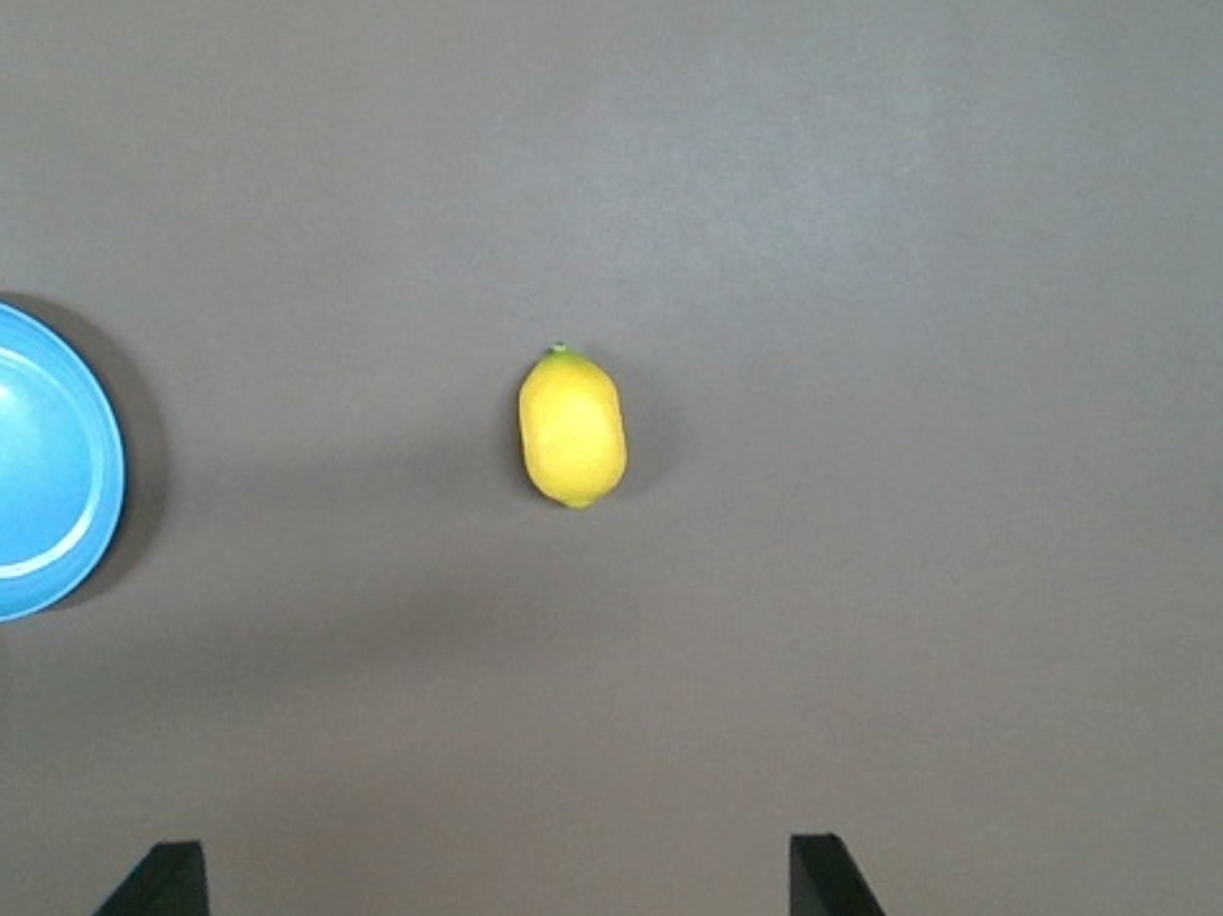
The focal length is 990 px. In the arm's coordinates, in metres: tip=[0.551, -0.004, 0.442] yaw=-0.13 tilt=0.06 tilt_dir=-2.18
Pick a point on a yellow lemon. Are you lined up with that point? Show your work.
Yellow lemon: at (574, 446)
Spot straight below the gripper: (558, 479)
Error right in the picture ~ 0.009 m
Error up in the picture ~ 0.018 m
Picture right, in the arm's axes = (cos(yaw), sin(yaw)) = (cos(-0.13), sin(-0.13)) = (0.992, -0.130)
Picture up, in the arm's axes = (-sin(yaw), cos(yaw)) = (0.130, 0.992)
Move = error right * picture right + error up * picture up = 0.009 * (0.992, -0.130) + 0.018 * (0.130, 0.992) = (0.011, 0.017) m
Goal = tip + move = (0.551, -0.004) + (0.011, 0.017) = (0.562, 0.013) m
Length of the move = sqrt(0.011**2 + 0.017**2) = 0.02025 m
Lined up (within 0.02 m)? 0.02025 >= 0.02, so no
